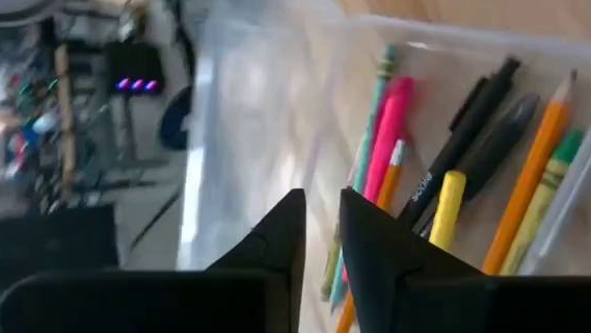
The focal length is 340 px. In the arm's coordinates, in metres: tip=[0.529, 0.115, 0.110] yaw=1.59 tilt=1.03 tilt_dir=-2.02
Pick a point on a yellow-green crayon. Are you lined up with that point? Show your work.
Yellow-green crayon: pixel (560, 160)
Going straight down, the gripper lands at: (458, 194)
Offset right in the picture ≈ 0.034 m
Offset up in the picture ≈ 0.015 m
Picture right, in the arm's axes = (cos(yaw), sin(yaw)) = (cos(1.59), sin(1.59)) = (-0.019, 1.000)
Picture up, in the arm's axes = (-sin(yaw), cos(yaw)) = (-1.000, -0.019)
Move = offset right · picture right + offset up · picture up = 0.034 · (-0.019, 1.000) + 0.015 · (-1.000, -0.019) = (-0.016, 0.034) m
Goal = tip + move = (0.529, 0.115) + (-0.016, 0.034) = (0.513, 0.149) m
Length of the move = √((-0.016)² + 0.034²) = 0.038 m
Lined up (within 0.02 m)? 0.038 ≥ 0.02, so no
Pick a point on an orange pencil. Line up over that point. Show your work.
Orange pencil: pixel (558, 110)
Going straight down, the gripper lands at: (458, 194)
Offset right in the picture ≈ 0.034 m
Offset up in the picture ≈ 0.035 m
Picture right, in the arm's axes = (cos(yaw), sin(yaw)) = (cos(1.59), sin(1.59)) = (-0.019, 1.000)
Picture up, in the arm's axes = (-sin(yaw), cos(yaw)) = (-1.000, -0.019)
Move = offset right · picture right + offset up · picture up = 0.034 · (-0.019, 1.000) + 0.035 · (-1.000, -0.019) = (-0.036, 0.033) m
Goal = tip + move = (0.529, 0.115) + (-0.036, 0.033) = (0.493, 0.148) m
Length of the move = √((-0.036)² + 0.033²) = 0.049 m
Lined up before the move (within 0.02 m)? 0.049 ≥ 0.02, so no
